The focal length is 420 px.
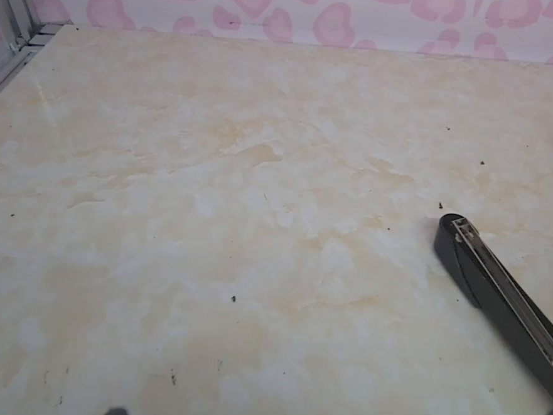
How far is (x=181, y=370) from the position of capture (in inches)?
10.41

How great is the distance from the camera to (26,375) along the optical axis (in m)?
0.265

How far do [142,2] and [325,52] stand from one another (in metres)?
0.247

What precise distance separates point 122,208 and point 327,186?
16.6 centimetres

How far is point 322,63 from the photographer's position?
517mm

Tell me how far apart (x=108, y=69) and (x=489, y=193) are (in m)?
0.421

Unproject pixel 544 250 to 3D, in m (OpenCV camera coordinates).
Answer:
(0.220, 0.033, 0.320)

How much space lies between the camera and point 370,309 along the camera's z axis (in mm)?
288

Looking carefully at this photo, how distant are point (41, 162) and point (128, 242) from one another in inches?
4.85

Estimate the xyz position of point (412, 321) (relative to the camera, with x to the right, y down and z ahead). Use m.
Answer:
(0.094, 0.073, 0.281)

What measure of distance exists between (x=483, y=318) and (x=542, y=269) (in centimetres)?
7.4

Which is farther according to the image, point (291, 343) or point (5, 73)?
point (5, 73)

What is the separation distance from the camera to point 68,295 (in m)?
0.301

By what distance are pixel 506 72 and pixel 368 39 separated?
0.627 ft

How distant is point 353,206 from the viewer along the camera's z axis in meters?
0.354

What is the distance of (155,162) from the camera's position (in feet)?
1.280

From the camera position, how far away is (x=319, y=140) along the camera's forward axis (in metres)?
0.413

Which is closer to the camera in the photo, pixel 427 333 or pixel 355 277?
pixel 427 333

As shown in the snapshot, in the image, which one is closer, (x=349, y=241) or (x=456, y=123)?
(x=349, y=241)

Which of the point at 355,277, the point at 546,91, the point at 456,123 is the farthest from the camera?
the point at 546,91

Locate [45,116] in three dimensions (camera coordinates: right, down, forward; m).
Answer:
(-0.216, -0.082, 0.433)

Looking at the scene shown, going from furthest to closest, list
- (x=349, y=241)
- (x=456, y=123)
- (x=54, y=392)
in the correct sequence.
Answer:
(x=456, y=123) → (x=349, y=241) → (x=54, y=392)

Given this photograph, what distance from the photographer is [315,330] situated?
0.914ft
